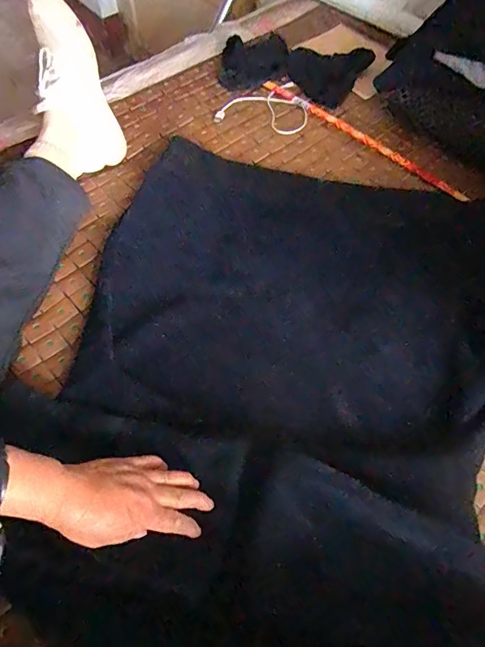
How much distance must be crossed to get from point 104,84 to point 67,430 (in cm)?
68.8

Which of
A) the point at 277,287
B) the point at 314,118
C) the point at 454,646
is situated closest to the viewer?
the point at 454,646

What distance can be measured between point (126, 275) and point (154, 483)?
30.3 cm

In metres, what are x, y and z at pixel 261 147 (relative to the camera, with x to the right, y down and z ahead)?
(0.033, -0.311, 0.789)

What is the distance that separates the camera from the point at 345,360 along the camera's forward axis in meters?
0.56

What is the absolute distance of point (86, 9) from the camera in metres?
2.00

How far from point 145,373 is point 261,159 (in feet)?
1.44

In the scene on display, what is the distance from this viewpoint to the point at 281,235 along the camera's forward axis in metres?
0.65

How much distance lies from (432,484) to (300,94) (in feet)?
2.40

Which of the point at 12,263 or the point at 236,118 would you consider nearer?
the point at 12,263

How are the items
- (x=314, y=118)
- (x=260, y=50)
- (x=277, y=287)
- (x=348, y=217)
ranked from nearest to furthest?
(x=277, y=287) → (x=348, y=217) → (x=314, y=118) → (x=260, y=50)

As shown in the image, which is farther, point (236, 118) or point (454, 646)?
point (236, 118)

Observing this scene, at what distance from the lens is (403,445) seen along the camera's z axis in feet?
1.63

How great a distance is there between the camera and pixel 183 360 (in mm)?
560

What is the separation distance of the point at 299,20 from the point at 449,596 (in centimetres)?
114.1

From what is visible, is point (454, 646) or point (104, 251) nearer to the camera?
point (454, 646)

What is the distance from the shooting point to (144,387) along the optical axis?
0.54 meters

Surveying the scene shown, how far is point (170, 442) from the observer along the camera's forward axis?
1.635ft

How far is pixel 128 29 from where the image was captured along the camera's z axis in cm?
197.4

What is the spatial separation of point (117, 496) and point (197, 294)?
0.29m

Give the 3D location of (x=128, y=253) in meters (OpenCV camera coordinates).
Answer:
(-0.163, -0.100, 0.642)

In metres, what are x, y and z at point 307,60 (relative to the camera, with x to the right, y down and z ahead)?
(0.130, -0.521, 0.889)

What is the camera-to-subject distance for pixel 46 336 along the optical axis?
595 millimetres
